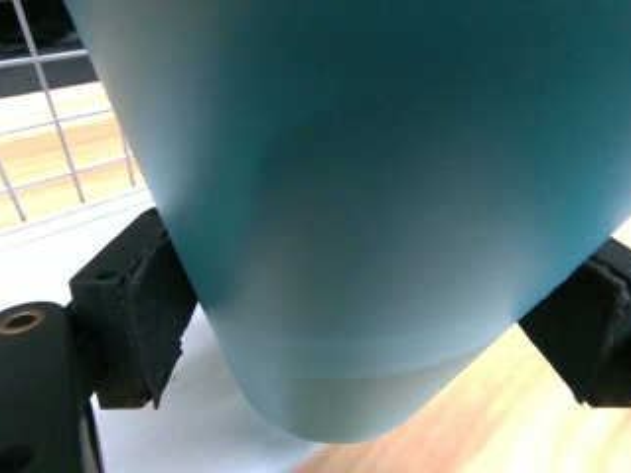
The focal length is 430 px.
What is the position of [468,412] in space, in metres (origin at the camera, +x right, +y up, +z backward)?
(0.061, -0.070, -0.168)

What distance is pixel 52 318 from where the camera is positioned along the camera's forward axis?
68 mm

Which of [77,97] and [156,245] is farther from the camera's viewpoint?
[77,97]

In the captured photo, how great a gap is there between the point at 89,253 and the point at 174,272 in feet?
0.408

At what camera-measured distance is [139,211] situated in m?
0.213

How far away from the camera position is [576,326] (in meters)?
0.081

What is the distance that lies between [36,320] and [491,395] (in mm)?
168

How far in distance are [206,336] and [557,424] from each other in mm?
146

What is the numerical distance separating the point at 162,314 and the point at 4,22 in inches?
67.16

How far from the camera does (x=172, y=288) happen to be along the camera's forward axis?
8.8 centimetres

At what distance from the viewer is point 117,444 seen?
14.2 cm

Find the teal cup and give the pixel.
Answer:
(377, 198)

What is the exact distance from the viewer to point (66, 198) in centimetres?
22.7

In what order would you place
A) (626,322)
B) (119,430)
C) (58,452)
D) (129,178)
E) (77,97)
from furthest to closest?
(77,97) > (129,178) > (119,430) > (626,322) > (58,452)

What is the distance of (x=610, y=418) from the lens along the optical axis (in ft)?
0.570

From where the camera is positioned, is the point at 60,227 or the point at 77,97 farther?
the point at 77,97

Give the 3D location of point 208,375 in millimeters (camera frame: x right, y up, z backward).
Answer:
(-41, -54, -165)

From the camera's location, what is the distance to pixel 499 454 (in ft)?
0.518
